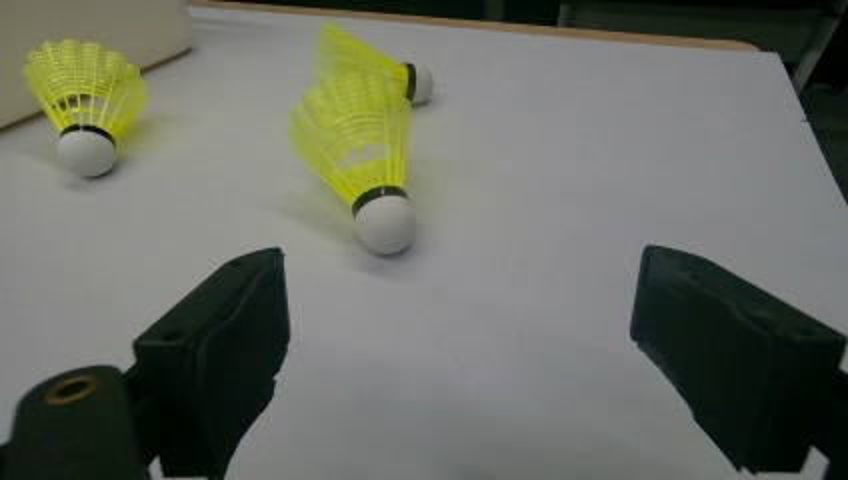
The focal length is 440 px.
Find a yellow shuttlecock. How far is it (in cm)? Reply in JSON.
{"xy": [87, 85], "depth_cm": 26.3}
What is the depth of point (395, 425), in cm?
13.8
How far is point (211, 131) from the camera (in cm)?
29.9
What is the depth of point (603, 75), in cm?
34.2
